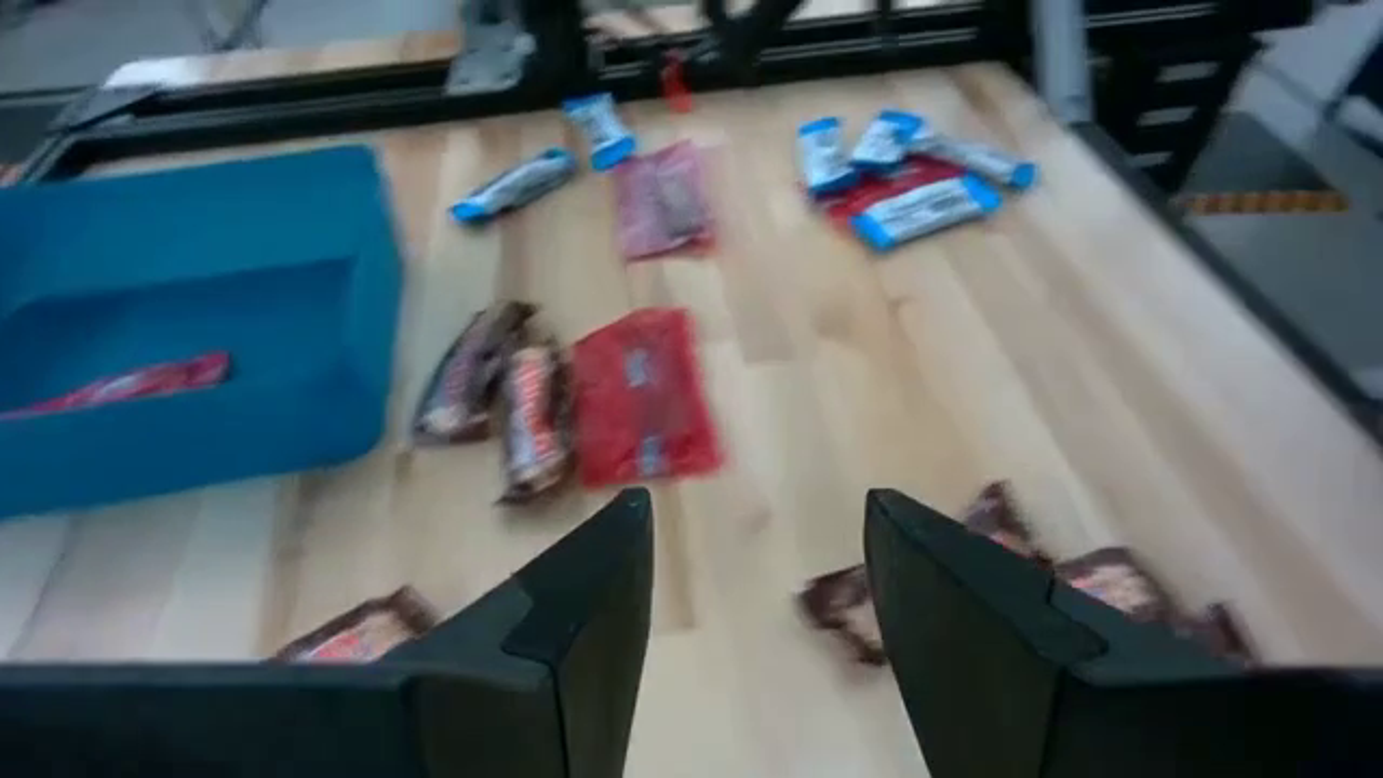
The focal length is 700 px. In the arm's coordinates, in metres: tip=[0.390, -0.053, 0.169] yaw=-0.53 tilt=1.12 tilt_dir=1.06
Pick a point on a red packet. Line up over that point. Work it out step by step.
Red packet: at (645, 428)
Going straight down, the gripper lands: below the image
Offset right in the image ≈ -0.041 m
Offset up in the image ≈ 0.155 m
Image right, in the arm's axes = (cos(yaw), sin(yaw)) = (cos(-0.53), sin(-0.53)) = (0.863, -0.506)
Image up, in the arm's axes = (-sin(yaw), cos(yaw)) = (0.506, 0.863)
Move = offset right × image right + offset up × image up = -0.041 × (0.863, -0.506) + 0.155 × (0.506, 0.863) = (0.043, 0.155) m
Goal = tip + move = (0.390, -0.053) + (0.043, 0.155) = (0.433, 0.102) m
Distance to move = √(0.043² + 0.155²) = 0.161 m
Lined up before moving (within 0.02 m)? 0.161 ≥ 0.02, so no
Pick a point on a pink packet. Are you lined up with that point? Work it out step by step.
Pink packet: at (660, 180)
Going straight down, the gripper lands: below the image
Offset right in the image ≈ -0.041 m
Offset up in the image ≈ 0.367 m
Image right, in the arm's axes = (cos(yaw), sin(yaw)) = (cos(-0.53), sin(-0.53)) = (0.863, -0.506)
Image up, in the arm's axes = (-sin(yaw), cos(yaw)) = (0.506, 0.863)
Move = offset right × image right + offset up × image up = -0.041 × (0.863, -0.506) + 0.367 × (0.506, 0.863) = (0.150, 0.337) m
Goal = tip + move = (0.390, -0.053) + (0.150, 0.337) = (0.540, 0.284) m
Distance to move = √(0.150² + 0.337²) = 0.369 m
Lined up (within 0.02 m)? 0.369 ≥ 0.02, so no
